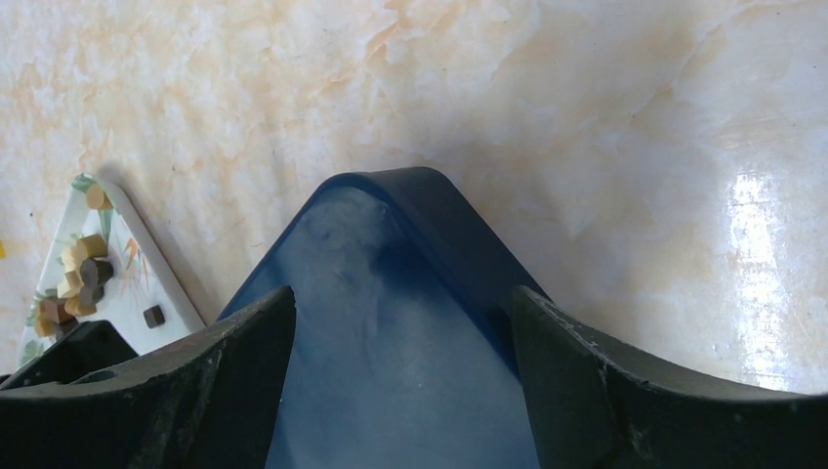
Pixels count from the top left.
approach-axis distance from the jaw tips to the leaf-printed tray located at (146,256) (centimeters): 13
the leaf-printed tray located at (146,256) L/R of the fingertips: left
